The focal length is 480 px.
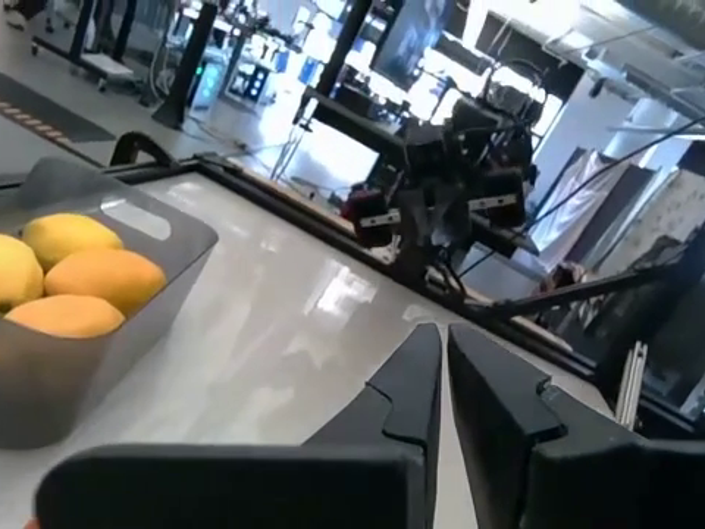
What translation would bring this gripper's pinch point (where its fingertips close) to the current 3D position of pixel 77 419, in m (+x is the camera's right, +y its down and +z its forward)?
(-0.171, 0.065, 0.166)

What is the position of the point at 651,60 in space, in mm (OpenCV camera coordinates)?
(2810, -1917, 4219)

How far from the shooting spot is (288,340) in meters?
0.457

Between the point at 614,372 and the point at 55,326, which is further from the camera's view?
the point at 614,372

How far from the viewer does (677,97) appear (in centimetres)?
422.5

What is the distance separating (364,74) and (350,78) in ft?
0.169

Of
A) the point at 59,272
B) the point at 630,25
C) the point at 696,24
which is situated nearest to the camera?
the point at 59,272

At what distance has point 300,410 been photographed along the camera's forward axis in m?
0.377

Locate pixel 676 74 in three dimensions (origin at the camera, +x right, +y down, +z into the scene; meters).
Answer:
(3.029, -1.784, 4.173)

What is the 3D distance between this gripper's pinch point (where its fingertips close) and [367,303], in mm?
507

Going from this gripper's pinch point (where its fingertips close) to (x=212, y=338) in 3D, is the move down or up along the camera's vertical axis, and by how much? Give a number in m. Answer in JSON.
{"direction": "down", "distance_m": 0.042}

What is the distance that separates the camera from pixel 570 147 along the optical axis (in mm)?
4668

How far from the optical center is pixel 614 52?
4.295 m

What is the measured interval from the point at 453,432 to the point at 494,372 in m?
0.400

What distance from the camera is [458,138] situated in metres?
0.506

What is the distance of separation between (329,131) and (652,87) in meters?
4.305

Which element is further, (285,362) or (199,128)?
(199,128)

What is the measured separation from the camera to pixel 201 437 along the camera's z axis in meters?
0.314

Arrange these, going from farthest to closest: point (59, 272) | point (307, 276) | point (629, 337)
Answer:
point (629, 337) → point (307, 276) → point (59, 272)

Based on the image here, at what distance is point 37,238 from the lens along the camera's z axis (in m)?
0.361

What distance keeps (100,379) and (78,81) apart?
16.036ft

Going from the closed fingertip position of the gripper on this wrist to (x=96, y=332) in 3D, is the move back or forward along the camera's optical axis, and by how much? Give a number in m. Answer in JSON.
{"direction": "forward", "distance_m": 0.171}

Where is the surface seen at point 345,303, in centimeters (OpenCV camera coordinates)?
(-0.7, 4.8, 58.5)

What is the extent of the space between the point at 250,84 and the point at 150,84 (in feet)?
3.015

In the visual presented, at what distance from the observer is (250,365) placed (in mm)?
400

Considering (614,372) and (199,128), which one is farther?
(199,128)

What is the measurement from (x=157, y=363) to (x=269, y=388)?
0.084 m
